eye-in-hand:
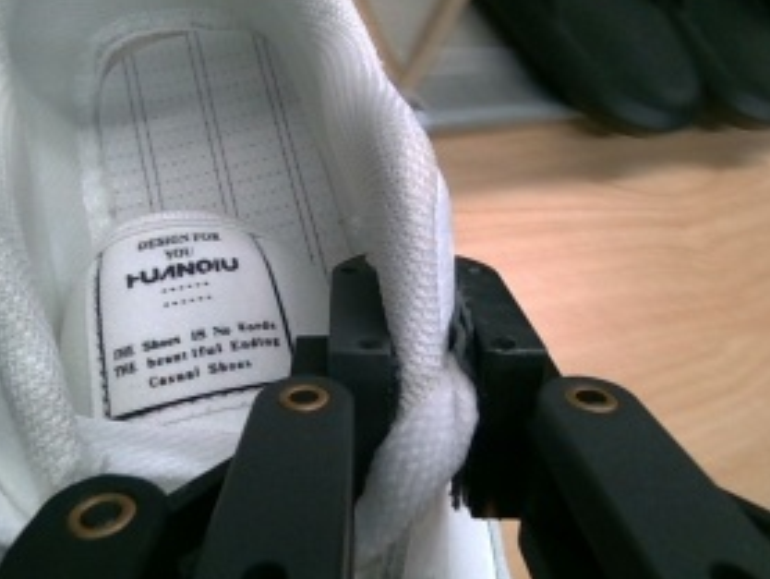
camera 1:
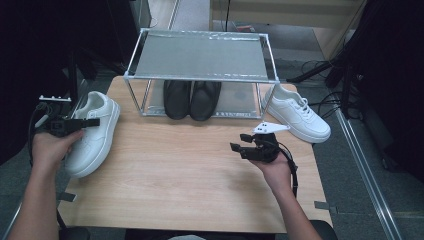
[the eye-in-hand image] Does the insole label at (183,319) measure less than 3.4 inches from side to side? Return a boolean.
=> true
